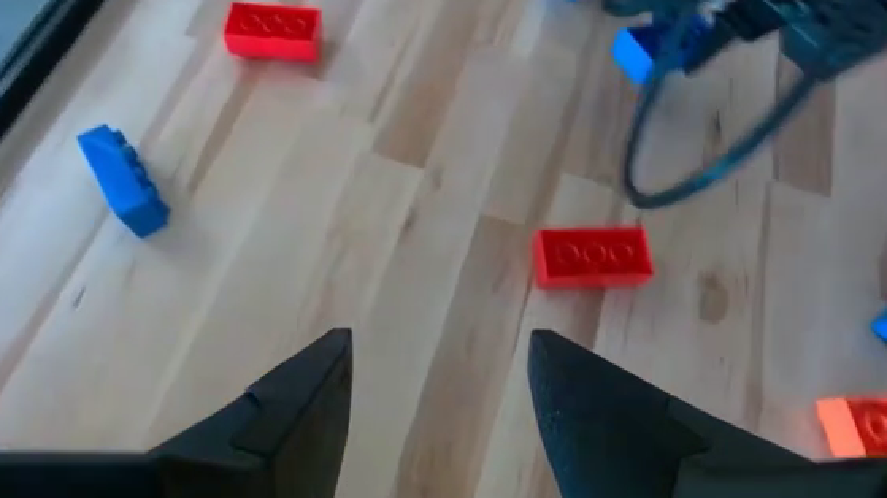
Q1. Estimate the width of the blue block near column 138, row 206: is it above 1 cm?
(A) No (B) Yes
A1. B

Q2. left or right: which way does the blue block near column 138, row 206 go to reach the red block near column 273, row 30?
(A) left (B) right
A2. B

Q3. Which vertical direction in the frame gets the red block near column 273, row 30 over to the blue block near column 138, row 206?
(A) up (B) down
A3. B

